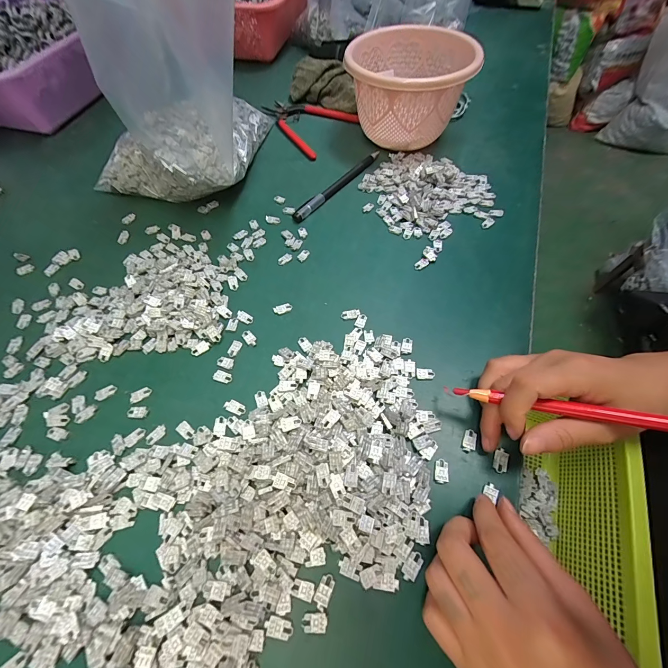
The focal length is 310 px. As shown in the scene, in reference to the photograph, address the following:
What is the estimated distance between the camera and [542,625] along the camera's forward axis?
0.413 feet

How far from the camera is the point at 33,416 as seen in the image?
23.8 cm

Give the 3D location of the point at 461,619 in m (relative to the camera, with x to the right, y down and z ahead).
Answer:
(0.060, 0.135, 0.146)

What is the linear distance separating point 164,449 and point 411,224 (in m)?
0.304

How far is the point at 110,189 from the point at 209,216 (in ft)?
0.444

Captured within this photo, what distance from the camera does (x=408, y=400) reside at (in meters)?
0.232

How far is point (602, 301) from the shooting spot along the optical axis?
44.65 inches

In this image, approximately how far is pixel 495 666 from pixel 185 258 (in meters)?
0.360

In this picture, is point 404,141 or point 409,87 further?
point 404,141

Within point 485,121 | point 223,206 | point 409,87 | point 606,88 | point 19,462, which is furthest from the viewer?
point 606,88

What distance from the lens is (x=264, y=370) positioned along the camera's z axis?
25.2 centimetres

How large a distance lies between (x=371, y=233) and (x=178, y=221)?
215mm

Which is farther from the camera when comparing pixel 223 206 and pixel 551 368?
pixel 223 206

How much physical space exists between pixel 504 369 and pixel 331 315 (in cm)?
14.2

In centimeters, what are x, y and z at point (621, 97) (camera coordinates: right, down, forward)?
(162.5, -134.1, 174.4)

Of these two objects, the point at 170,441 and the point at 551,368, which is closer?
the point at 551,368

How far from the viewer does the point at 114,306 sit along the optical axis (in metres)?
0.285

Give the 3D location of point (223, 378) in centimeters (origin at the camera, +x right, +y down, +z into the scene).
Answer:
(-8.9, 3.6, 24.8)

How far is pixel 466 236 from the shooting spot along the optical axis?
1.051 feet

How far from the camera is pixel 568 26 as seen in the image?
4.959 feet

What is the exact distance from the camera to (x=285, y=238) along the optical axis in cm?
32.6

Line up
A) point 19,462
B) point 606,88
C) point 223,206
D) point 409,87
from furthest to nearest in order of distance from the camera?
point 606,88 > point 223,206 > point 409,87 > point 19,462

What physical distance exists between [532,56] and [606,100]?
1.899m
